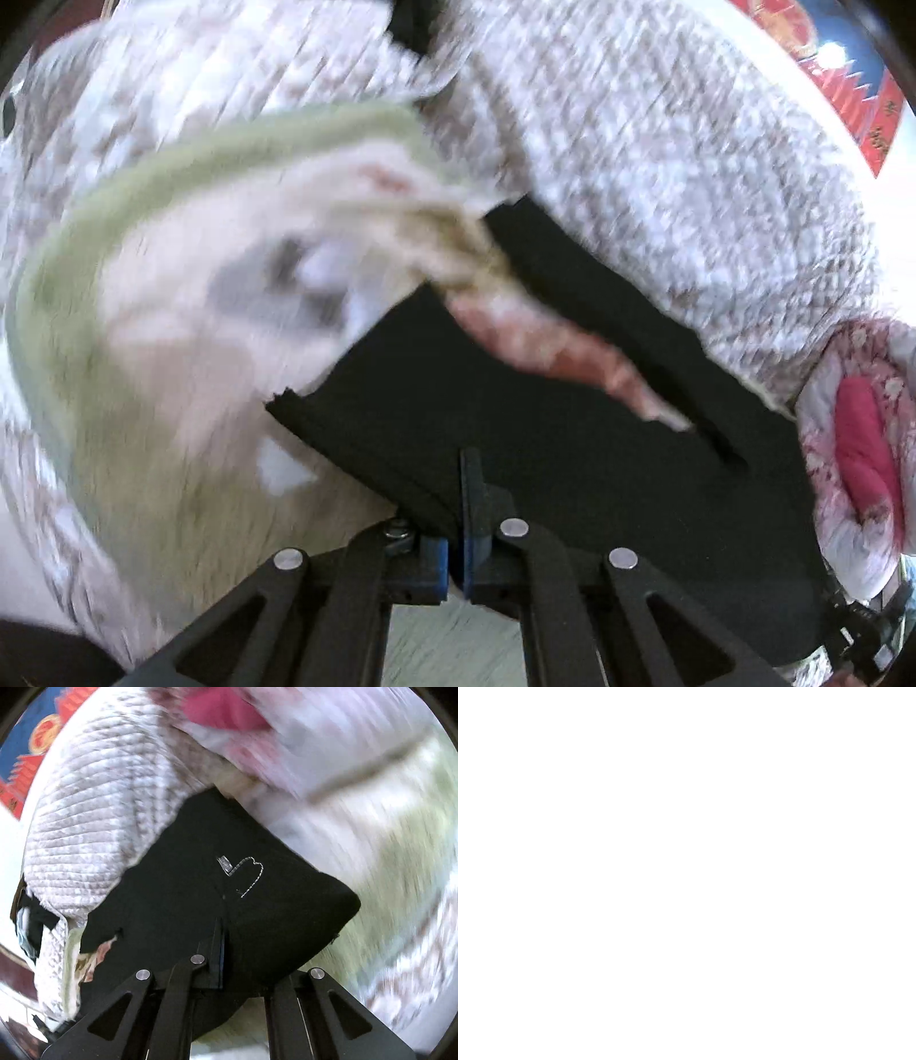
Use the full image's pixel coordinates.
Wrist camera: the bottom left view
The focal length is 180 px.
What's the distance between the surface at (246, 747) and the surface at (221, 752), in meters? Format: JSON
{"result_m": 0.146}

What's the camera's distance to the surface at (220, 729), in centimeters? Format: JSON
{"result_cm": 26.9}

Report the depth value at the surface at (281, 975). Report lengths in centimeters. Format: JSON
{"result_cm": 7.1}

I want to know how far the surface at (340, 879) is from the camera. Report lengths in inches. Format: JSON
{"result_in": 4.2}

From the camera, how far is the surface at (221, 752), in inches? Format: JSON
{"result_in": 13.5}

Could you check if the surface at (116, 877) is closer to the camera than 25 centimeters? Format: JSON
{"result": false}

